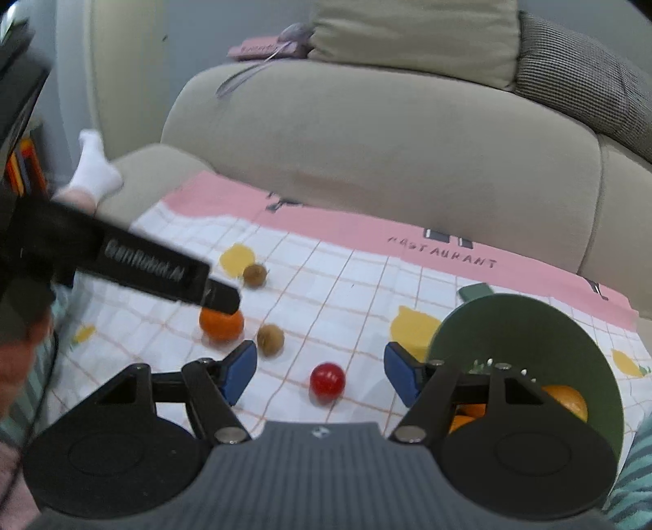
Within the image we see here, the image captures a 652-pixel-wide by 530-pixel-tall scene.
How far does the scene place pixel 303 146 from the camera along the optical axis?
20.58 inches

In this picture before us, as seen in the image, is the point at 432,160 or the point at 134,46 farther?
the point at 134,46

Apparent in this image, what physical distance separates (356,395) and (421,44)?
22.13 inches

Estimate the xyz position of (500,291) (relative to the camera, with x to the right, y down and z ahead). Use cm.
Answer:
(23.4, 2.2, 35.2)

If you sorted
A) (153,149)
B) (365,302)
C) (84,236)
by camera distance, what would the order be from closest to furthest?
(84,236) < (365,302) < (153,149)

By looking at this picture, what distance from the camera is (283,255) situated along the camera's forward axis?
39.6 cm

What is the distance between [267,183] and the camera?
571mm

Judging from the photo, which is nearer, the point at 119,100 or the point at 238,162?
the point at 238,162

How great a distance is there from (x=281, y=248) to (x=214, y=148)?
13.87 inches

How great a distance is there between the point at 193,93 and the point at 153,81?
1309 millimetres

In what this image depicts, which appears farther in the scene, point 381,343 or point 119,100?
point 119,100

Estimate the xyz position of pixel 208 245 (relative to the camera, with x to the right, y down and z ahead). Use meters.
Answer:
(-0.158, -0.042, 0.410)

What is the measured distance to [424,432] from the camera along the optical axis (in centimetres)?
5.6

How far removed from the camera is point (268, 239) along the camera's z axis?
42.2 cm

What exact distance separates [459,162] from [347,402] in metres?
0.405

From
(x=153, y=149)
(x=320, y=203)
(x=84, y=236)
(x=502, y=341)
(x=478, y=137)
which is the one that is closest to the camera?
(x=84, y=236)

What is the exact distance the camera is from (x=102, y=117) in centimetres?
137.2

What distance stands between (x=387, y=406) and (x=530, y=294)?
267 mm

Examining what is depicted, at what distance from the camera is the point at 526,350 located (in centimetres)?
23.9

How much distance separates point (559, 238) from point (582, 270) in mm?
83

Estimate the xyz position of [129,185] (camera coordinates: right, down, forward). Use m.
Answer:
(-0.369, -0.173, 0.489)

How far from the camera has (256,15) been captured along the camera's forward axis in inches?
22.29

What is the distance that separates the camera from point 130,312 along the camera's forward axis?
310 millimetres
